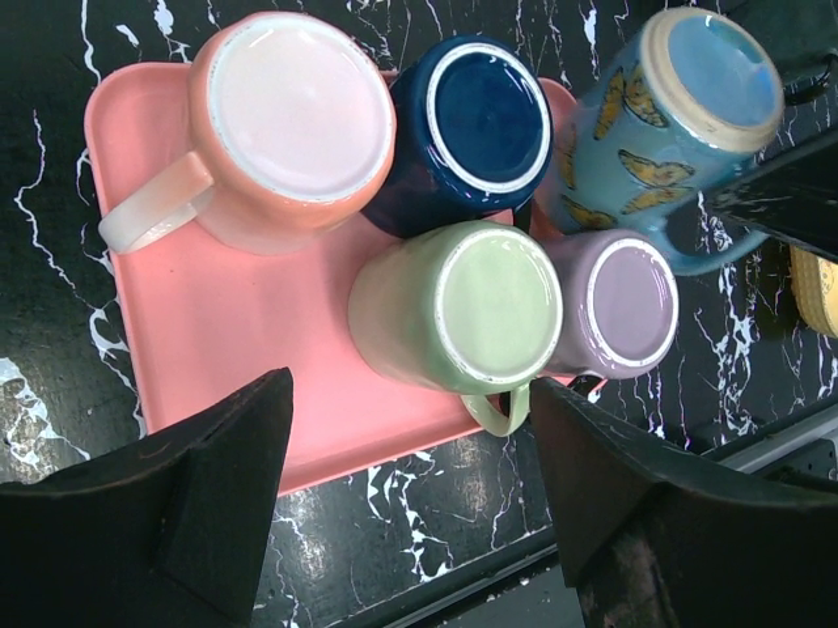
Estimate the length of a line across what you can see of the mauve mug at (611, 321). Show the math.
True size ~ 7.8 cm
Edges: (607, 231), (614, 378)
Apparent size = sqrt((614 - 607)**2 + (378 - 231)**2) = 147 px
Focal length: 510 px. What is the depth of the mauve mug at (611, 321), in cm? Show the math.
Distance = focal length * true size / apparent size = 510 * 7.8 / 147 = 27.1 cm
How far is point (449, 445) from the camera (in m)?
0.322
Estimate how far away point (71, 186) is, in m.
0.234
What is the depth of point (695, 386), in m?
0.432
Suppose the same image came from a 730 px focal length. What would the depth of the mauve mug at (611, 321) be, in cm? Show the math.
Distance = focal length * true size / apparent size = 730 * 7.8 / 147 = 38.7 cm
